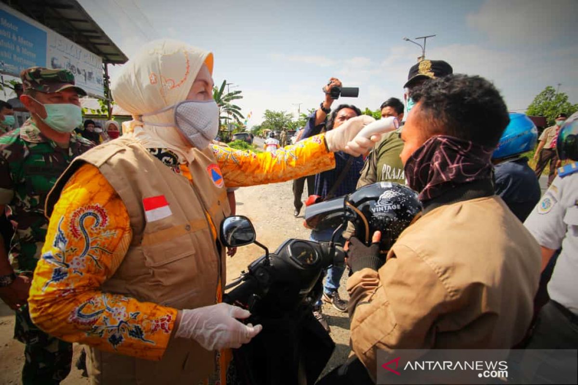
* **the white latex glove @ (216, 326) vs the green face mask @ (62, 116) farther:** the green face mask
* **the white face mask @ (194, 121) vs the camouflage cap @ (48, 80) farther:** the camouflage cap
* **the black motorcycle helmet @ (381, 211) vs the spot at (136, 218) farther:** the black motorcycle helmet @ (381, 211)
* **the spot at (23, 260) vs the spot at (119, 285) farther:** the spot at (23, 260)
* **Distance (the white latex glove @ (216, 326), the camouflage cap @ (48, 80)):** 116.1 centimeters
* **the spot at (238, 238) z distance from camera:** 72.7 centimeters
* **Euclidean distance the white face mask @ (194, 121) to the spot at (119, 285):** 39.0 centimeters
